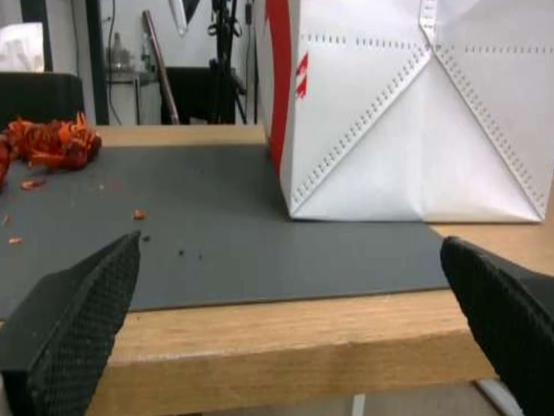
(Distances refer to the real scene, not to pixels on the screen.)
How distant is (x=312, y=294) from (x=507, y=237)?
0.519 ft

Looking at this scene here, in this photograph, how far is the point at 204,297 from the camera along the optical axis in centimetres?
16.6

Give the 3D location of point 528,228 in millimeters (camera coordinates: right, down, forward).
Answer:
(176, 11, 260)

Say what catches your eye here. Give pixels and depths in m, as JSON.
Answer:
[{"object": "table", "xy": [317, 346], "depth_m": 0.138}]

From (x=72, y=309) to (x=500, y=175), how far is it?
271mm

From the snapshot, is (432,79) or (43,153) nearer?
(432,79)

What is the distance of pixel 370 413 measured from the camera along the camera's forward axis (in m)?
1.250

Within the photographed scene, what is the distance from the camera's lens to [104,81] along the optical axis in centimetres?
132.4

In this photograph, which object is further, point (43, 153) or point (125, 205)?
point (43, 153)

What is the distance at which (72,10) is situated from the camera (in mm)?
1096

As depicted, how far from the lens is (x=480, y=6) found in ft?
0.788

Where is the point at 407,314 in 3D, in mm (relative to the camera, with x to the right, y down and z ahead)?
(57, 35, 159)

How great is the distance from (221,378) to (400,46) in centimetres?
19.5

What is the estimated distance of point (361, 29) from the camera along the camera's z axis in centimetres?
23.8

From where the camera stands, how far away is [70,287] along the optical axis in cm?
8.5

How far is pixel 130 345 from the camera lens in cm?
13.7

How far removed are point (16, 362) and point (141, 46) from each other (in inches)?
113.00
